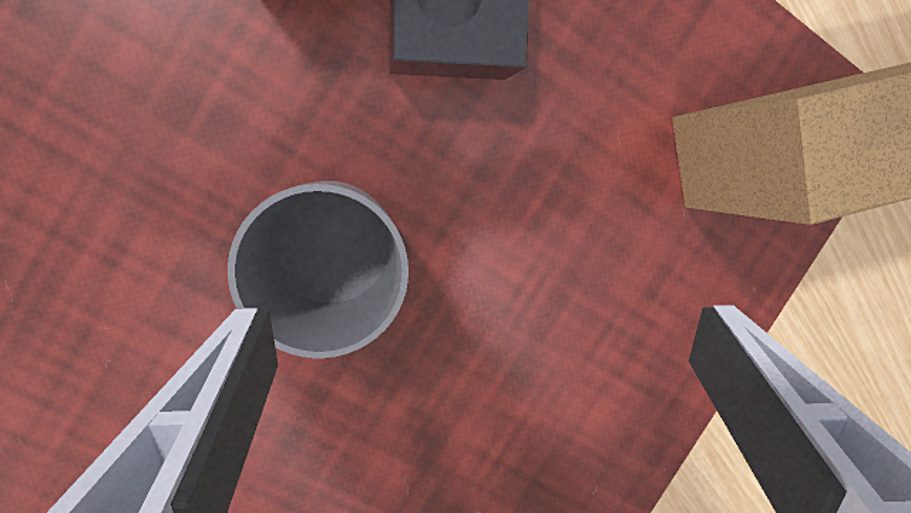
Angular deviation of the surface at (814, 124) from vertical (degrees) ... 90°
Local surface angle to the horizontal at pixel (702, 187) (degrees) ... 90°
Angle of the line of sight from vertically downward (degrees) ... 13°
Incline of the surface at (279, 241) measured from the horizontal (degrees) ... 0°
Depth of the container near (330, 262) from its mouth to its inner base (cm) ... 5 centimetres
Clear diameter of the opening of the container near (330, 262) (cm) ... 4 centimetres
